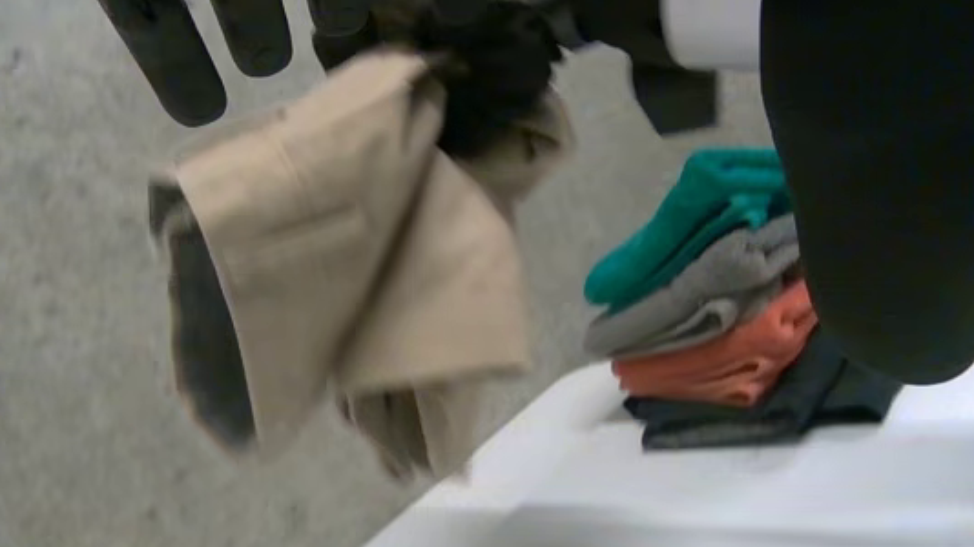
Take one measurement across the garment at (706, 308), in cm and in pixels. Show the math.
True size ≈ 5.7 cm
Opposite edges: (683, 272), (721, 332)
Size in the image = sqrt((721 - 683)^2 + (332 - 272)^2) = 71 px
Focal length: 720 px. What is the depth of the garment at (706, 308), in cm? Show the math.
Distance = focal length * true size / size in the image = 720 * 5.7 / 71 = 57.8 cm
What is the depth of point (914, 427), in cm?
49.7
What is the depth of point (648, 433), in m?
0.643
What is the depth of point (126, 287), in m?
0.660
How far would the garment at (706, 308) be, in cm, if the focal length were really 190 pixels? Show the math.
Distance = focal length * true size / size in the image = 190 * 5.7 / 71 = 15.3 cm
